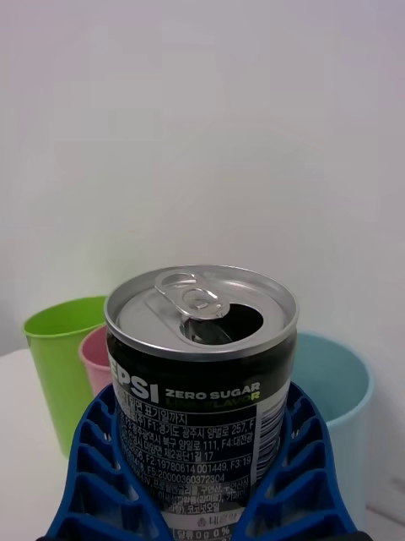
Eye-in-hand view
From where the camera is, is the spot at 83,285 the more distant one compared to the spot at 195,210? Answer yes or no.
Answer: Yes.
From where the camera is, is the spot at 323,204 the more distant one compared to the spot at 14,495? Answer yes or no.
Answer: No.
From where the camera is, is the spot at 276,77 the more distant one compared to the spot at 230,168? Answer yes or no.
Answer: No.
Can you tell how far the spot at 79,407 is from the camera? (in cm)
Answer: About 47.9 cm.
